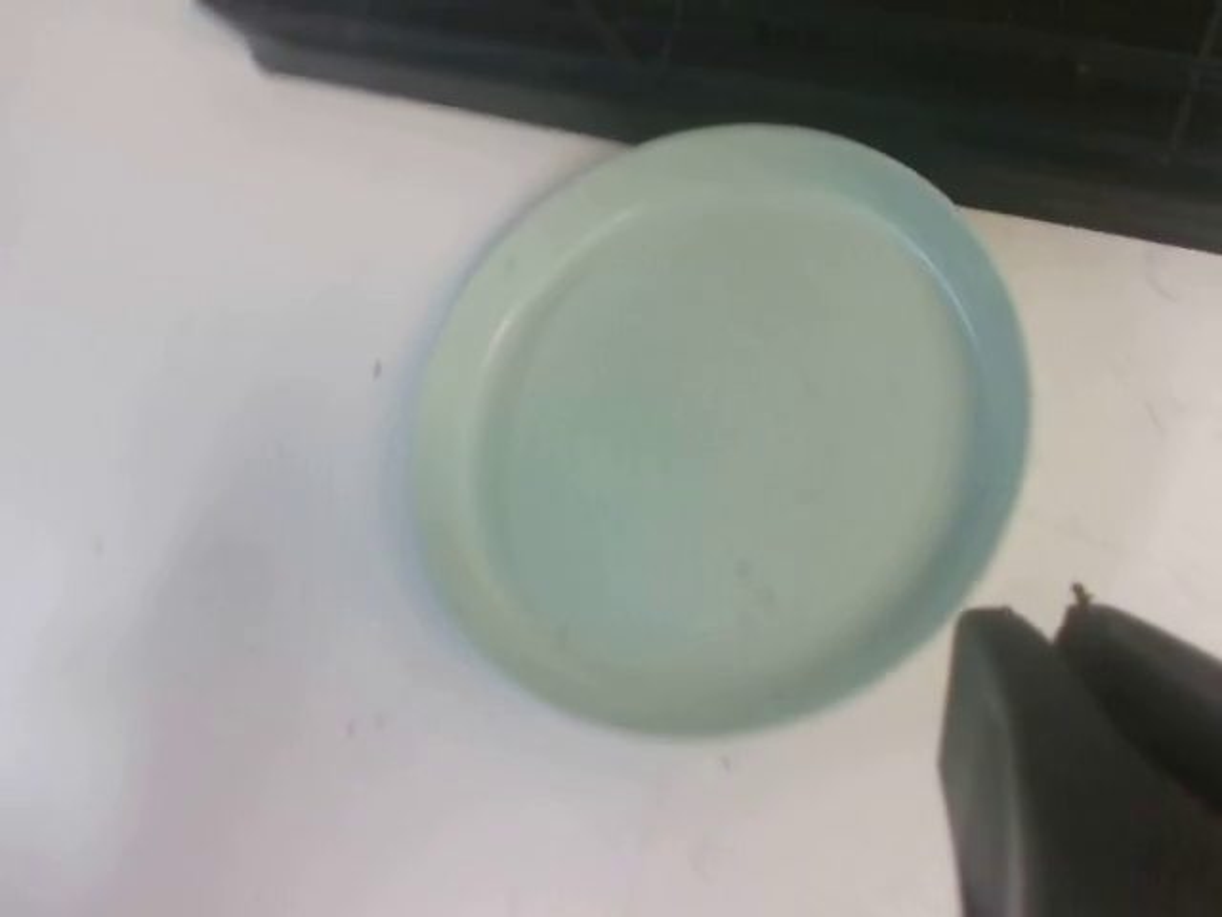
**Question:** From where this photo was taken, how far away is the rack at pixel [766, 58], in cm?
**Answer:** 34.6

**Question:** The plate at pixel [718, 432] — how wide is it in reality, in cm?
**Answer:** 19.9

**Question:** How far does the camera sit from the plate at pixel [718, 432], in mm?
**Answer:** 356

